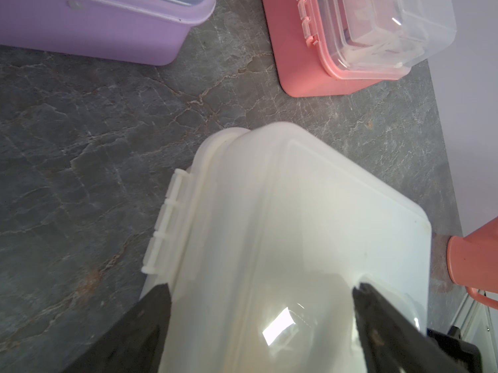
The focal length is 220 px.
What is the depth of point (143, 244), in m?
0.166
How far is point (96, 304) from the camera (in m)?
0.148
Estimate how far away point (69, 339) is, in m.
0.139
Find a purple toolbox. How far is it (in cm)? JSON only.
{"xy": [119, 18], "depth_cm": 12.3}
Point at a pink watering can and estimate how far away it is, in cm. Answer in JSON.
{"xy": [491, 264], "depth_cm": 41.2}
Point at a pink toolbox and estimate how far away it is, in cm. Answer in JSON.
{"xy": [355, 29], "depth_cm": 18.9}
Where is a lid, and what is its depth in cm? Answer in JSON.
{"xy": [383, 19], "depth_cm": 17.1}
